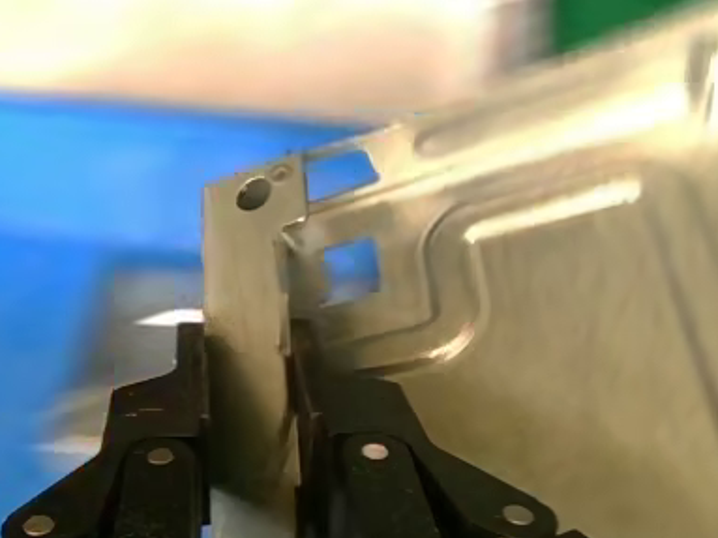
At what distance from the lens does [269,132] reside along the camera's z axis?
0.38 metres

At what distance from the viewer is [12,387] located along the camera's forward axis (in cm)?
35.5

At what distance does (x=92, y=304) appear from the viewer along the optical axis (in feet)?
1.29

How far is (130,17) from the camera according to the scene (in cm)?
64.7

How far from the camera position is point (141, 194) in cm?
41.0

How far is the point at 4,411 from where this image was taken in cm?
34.6
